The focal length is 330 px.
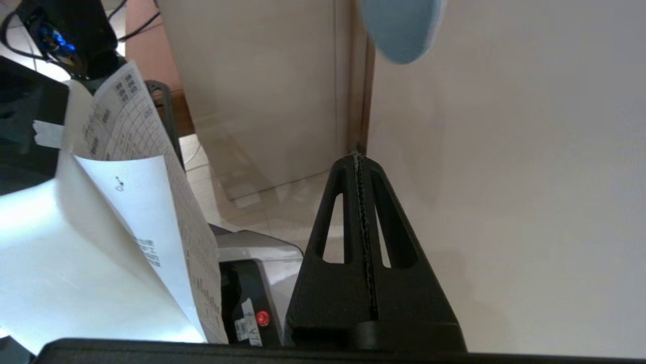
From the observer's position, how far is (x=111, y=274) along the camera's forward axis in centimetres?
22.0

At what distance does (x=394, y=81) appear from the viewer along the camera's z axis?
50.1 centimetres

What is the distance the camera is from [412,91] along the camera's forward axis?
0.471m

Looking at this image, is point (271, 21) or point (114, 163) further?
point (271, 21)

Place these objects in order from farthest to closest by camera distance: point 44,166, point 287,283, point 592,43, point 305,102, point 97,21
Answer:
point 305,102, point 287,283, point 97,21, point 592,43, point 44,166

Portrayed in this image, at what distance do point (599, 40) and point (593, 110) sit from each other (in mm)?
52

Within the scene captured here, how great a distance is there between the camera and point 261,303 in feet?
2.233

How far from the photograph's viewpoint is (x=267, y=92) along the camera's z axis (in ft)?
2.887

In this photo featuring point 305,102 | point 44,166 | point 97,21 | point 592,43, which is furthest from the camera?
point 305,102

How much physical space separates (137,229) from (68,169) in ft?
0.179

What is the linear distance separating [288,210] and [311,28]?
56.3 centimetres

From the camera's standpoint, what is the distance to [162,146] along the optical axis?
1.100ft

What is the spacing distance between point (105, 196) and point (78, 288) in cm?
6.8

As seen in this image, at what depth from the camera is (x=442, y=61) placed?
0.389m

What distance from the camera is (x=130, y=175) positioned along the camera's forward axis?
0.192 m

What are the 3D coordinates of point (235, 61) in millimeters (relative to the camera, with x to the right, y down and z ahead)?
(-209, -288, 788)

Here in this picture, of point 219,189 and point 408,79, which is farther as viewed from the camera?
point 219,189

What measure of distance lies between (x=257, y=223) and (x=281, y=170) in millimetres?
194

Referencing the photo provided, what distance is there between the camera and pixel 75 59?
407 millimetres

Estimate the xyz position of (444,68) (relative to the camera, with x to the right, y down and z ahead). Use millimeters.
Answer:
(147, -134, 390)

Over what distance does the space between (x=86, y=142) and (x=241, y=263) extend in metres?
0.555

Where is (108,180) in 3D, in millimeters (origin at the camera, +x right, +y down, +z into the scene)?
(-126, 0, 192)

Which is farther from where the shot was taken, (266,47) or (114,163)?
(266,47)
